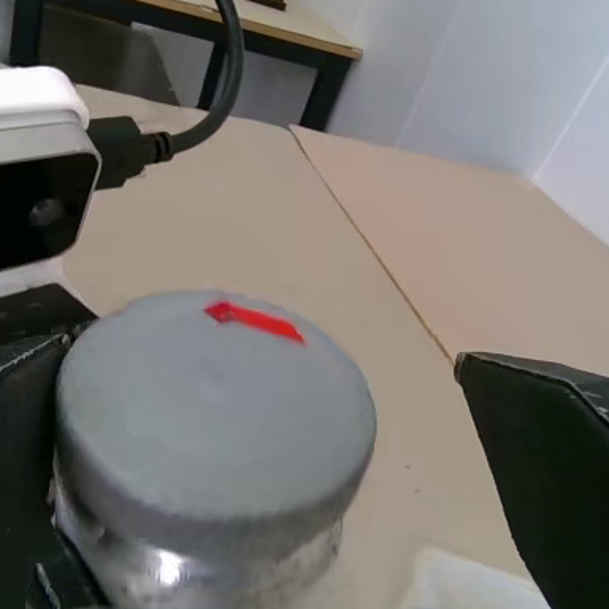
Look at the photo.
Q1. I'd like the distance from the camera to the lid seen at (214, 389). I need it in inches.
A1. About 3.4 inches.

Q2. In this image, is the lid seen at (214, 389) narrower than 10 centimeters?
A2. Yep

